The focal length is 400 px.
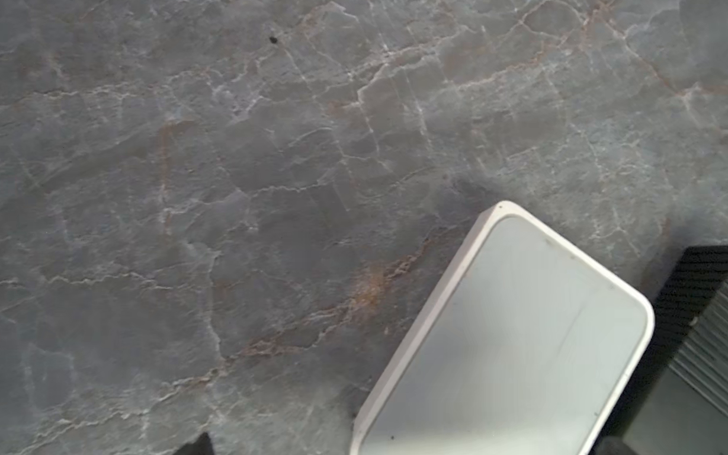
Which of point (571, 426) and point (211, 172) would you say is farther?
point (211, 172)

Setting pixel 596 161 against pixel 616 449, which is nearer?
pixel 616 449

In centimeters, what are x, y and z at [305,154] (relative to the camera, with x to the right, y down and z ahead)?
(-2.3, -2.7, 16.6)

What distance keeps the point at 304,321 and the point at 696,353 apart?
0.464 feet

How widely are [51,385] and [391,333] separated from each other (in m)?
0.13

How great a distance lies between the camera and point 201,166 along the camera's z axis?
166 mm

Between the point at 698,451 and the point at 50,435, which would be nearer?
the point at 698,451

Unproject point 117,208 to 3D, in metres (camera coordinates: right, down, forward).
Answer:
(-0.096, -0.007, 0.166)

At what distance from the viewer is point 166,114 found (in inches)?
6.65

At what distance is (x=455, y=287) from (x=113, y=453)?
0.14 meters

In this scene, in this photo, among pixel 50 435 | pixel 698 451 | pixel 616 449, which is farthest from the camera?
pixel 50 435

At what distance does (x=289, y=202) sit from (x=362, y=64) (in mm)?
62

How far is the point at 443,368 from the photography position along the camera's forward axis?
0.14m

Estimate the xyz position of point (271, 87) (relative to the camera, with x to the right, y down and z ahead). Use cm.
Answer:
(-3.7, -5.3, 16.9)

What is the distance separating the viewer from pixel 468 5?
6.71 inches

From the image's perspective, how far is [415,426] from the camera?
5.24 inches

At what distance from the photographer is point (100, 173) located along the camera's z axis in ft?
0.55

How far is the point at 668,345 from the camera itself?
5.29 inches

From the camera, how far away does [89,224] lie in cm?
16.5

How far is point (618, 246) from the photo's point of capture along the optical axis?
0.16m

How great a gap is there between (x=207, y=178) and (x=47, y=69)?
76 millimetres

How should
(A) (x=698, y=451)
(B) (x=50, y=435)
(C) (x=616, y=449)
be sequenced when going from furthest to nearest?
(B) (x=50, y=435) → (A) (x=698, y=451) → (C) (x=616, y=449)

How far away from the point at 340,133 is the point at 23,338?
0.464ft
